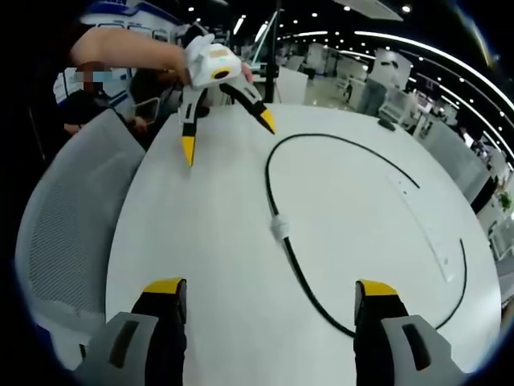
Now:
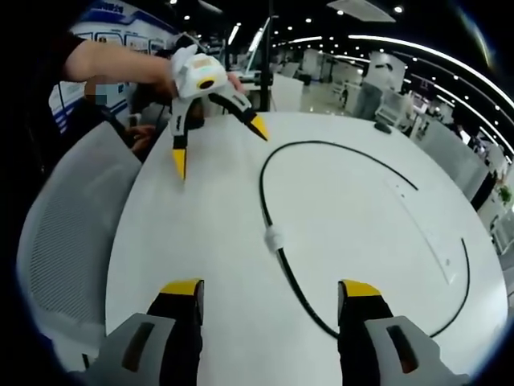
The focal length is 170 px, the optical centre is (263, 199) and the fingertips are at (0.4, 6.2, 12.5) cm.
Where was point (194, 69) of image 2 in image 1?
[210, 59]
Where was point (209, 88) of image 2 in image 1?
[223, 78]
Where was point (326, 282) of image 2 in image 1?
[331, 275]
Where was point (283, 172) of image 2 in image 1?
[290, 163]
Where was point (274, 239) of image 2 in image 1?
[280, 227]
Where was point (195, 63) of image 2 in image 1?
[211, 52]
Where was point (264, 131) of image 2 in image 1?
[271, 123]
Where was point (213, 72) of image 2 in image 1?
[229, 63]
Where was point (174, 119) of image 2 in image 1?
[185, 106]
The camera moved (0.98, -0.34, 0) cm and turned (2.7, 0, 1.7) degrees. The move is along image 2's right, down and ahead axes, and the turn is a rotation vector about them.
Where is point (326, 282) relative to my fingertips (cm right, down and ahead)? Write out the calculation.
Same point in image 1: (331, 275)
Lens distortion: too large to triangulate
Depth ~ 18.8 cm
Right of the camera ~ 7.9 cm
Down from the camera ~ 10.5 cm
From the fingertips = (right, down, depth) - fingertips = (7.9, 10.5, 18.8) - (0.4, 6.2, 12.5) = (7.5, 4.3, 6.3) cm
Would closing now pinch that exact spot? no
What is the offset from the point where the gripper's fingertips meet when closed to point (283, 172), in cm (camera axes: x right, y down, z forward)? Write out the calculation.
Same point in image 1: (290, 163)
Lens distortion: small
Without the rotation = (290, 163) rotated by (-2.7, 0, -1.7) degrees = (289, 171)
Parallax in x = 289 - 283 = 6 px, too small to triangulate
Depth ~ 33.9 cm
Right of the camera = (x - centre x) * depth / focal length = (283 - 263) * 33.9 / 170 = 4.0 cm
Down from the camera = (y - centre y) * depth / focal length = (172 - 199) * 33.9 / 170 = -5.4 cm
From the fingertips = (right, down, depth) - fingertips = (4.0, -5.4, 33.9) - (0.4, 6.2, 12.5) = (3.6, -11.6, 21.4) cm
Would closing now pinch that exact spot? no
